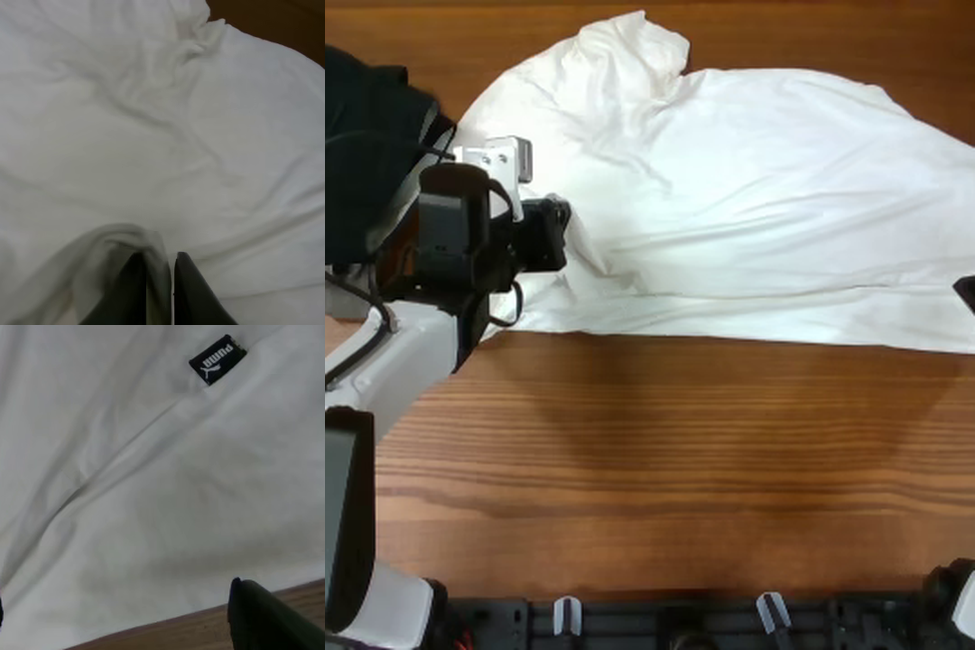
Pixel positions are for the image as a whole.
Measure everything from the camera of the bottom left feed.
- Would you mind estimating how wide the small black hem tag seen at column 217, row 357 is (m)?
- Width-wise, the small black hem tag seen at column 217, row 357 comes in at 0.011 meters.
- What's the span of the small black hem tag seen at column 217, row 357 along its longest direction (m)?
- The real-world length of the small black hem tag seen at column 217, row 357 comes to approximately 0.015 meters.
